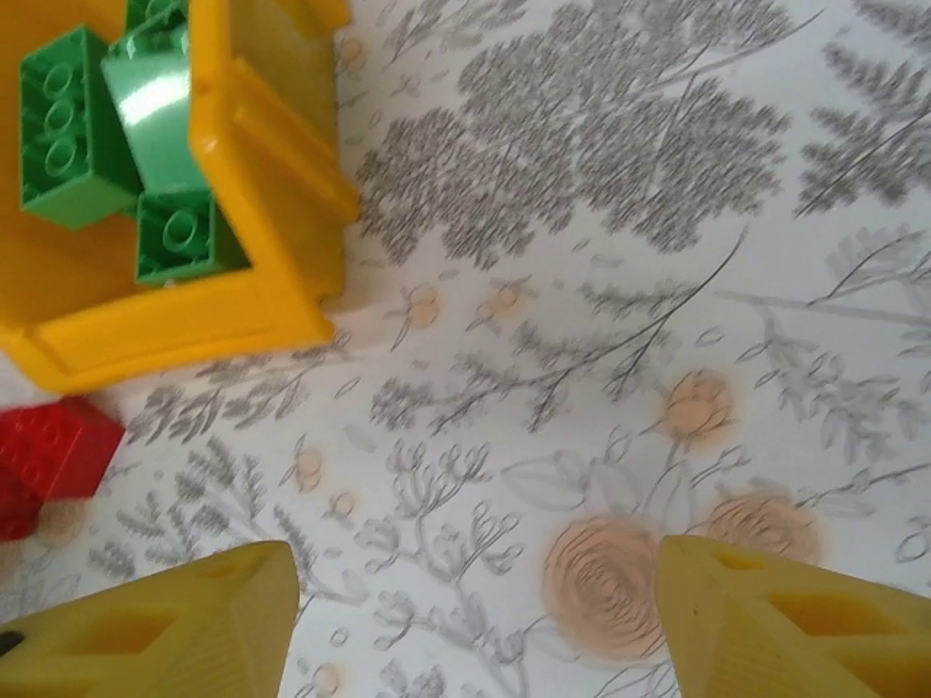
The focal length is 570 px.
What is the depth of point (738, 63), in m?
0.178
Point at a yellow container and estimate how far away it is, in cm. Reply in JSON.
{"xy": [82, 327], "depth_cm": 18.8}
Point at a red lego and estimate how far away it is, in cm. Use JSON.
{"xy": [56, 447], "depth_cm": 21.4}
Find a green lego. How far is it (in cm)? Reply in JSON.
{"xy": [79, 178], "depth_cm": 18.9}
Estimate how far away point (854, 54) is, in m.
0.167
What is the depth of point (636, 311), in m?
0.173
